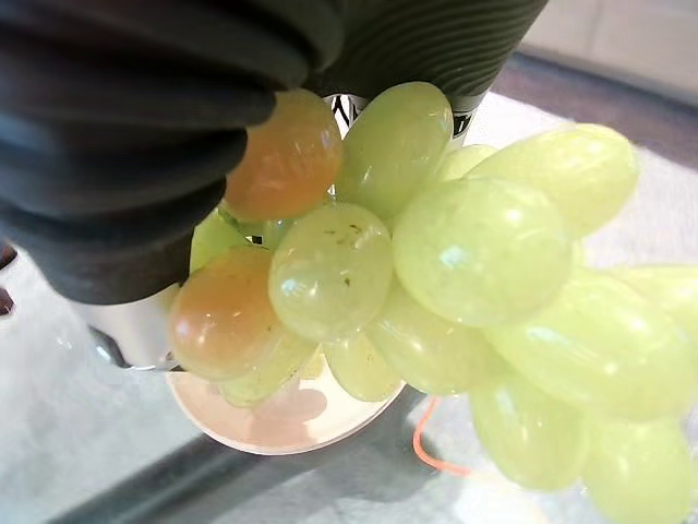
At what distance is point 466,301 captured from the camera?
2.66 inches

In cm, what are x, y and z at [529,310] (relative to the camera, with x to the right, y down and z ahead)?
(3.9, 0.6, 6.8)

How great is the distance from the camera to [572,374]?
0.071 meters

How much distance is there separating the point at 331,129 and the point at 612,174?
0.061m

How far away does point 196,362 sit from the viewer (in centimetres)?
8.0

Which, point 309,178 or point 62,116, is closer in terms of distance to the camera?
point 62,116

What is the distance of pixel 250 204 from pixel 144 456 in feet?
0.848

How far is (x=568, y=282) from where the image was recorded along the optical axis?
70mm

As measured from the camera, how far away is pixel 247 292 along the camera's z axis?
81mm

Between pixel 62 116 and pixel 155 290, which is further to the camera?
pixel 155 290

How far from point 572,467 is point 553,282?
1.84 inches

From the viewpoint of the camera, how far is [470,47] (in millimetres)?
77

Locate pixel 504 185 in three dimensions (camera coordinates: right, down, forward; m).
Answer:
(0.033, -0.018, 0.067)

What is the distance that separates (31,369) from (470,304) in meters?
0.401

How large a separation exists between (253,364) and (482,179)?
66mm

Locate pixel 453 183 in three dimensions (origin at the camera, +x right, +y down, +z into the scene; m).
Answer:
(0.025, -0.020, 0.072)

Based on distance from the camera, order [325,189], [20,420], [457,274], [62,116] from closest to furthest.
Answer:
[62,116] → [457,274] → [325,189] → [20,420]

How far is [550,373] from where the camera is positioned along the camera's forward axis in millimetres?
74

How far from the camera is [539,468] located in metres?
0.079

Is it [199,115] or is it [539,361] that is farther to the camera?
[539,361]

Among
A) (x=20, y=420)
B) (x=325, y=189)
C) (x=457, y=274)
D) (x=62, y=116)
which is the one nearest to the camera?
(x=62, y=116)

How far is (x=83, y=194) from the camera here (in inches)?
2.01

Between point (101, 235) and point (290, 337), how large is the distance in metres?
0.047
